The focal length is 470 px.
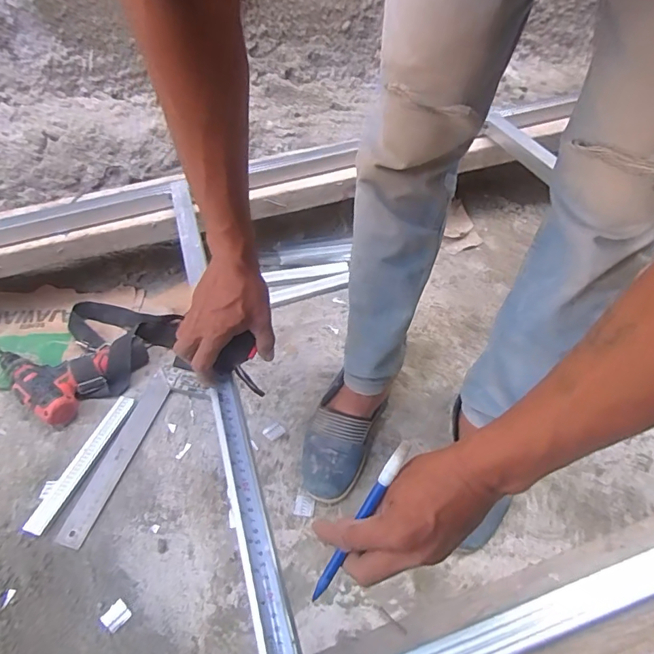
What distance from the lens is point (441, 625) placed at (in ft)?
1.318

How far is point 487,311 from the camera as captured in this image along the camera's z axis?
37.09 inches

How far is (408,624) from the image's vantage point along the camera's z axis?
416 millimetres

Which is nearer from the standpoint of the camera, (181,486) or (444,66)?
(444,66)

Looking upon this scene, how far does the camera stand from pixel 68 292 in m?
0.934

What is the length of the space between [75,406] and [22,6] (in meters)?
0.638

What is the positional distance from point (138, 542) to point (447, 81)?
2.306 feet

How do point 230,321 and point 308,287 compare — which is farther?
point 308,287

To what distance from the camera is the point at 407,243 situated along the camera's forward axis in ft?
1.950

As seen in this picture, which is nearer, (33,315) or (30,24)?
(30,24)

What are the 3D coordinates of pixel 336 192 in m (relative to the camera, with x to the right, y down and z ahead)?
(0.017, -0.254, 0.890)

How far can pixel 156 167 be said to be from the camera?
0.913 metres

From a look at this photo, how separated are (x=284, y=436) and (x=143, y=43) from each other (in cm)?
59.0

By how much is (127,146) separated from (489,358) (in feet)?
2.442

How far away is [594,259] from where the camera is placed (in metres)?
0.456

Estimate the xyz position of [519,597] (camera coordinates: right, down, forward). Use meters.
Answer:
(0.169, 0.237, 0.413)

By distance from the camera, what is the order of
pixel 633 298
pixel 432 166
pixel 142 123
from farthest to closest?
pixel 142 123 → pixel 432 166 → pixel 633 298

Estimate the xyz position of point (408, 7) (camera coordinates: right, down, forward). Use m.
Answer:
(0.077, -0.301, 0.444)

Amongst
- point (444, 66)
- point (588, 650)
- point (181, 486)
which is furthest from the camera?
point (181, 486)

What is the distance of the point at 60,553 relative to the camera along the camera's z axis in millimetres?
659

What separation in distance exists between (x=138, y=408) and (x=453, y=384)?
1.772ft

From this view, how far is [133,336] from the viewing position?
2.697 ft

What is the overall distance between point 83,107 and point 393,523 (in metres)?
0.882
